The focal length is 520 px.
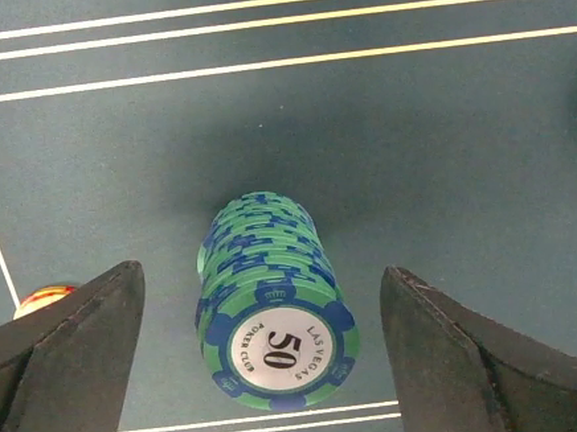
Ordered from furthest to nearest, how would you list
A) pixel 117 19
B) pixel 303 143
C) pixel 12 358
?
pixel 303 143 > pixel 117 19 > pixel 12 358

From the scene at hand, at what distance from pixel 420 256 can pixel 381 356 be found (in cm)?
4.8

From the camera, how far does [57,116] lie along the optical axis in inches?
6.71

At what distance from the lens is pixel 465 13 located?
6.56 inches

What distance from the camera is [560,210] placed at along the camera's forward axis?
0.198 m

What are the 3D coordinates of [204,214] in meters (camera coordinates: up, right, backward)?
(0.001, -0.031, -0.189)

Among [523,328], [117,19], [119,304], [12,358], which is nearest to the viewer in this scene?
[12,358]

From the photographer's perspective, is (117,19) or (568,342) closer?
(117,19)

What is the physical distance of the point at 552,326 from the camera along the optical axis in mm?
220

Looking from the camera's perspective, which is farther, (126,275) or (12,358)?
(126,275)

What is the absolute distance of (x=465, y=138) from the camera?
0.603 ft

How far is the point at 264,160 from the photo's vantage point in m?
0.182

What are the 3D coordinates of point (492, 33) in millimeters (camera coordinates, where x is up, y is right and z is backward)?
(59, 66, -170)

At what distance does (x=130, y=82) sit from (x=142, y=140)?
20 mm

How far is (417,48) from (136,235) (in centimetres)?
11.8

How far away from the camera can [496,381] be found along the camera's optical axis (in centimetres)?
7.6

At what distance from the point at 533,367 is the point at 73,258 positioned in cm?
16.4

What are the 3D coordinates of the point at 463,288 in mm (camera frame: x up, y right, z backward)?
(-29, 70, -209)

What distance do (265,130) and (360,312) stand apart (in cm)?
8.4

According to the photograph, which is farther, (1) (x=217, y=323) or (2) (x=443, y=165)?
(2) (x=443, y=165)

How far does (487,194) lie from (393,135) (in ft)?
0.143

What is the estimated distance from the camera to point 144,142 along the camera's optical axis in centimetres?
17.6

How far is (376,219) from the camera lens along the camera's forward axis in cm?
19.4
